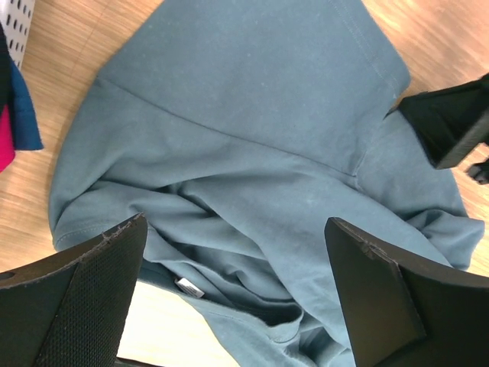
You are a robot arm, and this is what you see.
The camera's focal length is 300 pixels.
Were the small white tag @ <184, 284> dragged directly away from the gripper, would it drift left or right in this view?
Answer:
Left.
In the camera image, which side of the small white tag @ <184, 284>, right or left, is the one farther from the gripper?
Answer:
Left.
